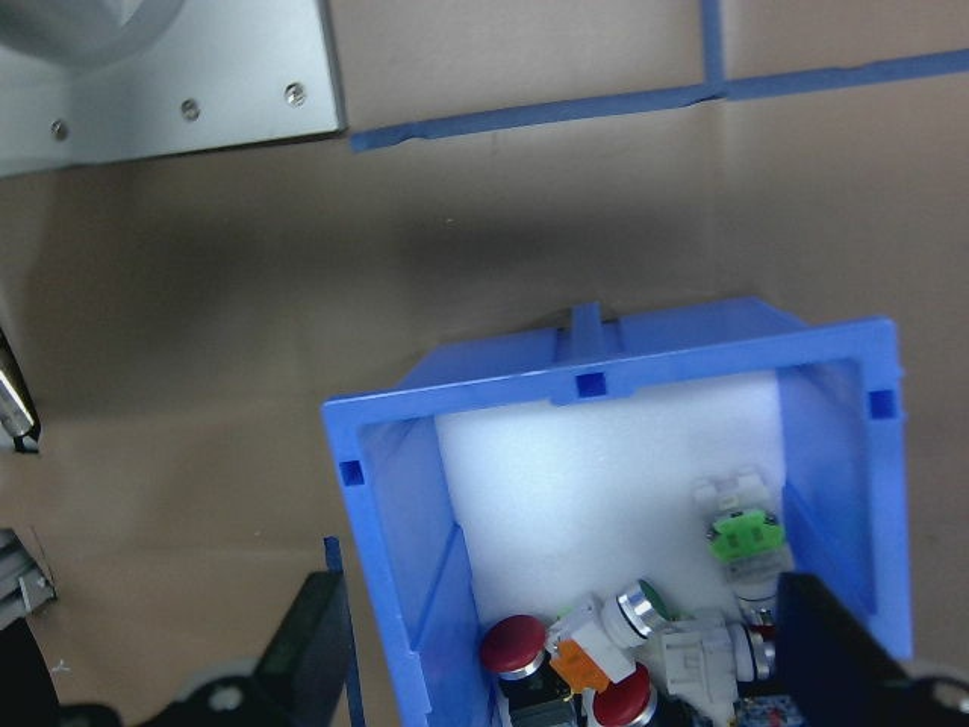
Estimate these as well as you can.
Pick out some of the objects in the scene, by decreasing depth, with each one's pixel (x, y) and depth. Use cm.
red push button: [515, 642]; 37.7 cm
silver metal plate: [238, 71]; 36.9 cm
orange plastic part: [571, 664]; 36.7 cm
green terminal connector: [738, 535]; 34.0 cm
blue plastic bin: [844, 489]; 27.1 cm

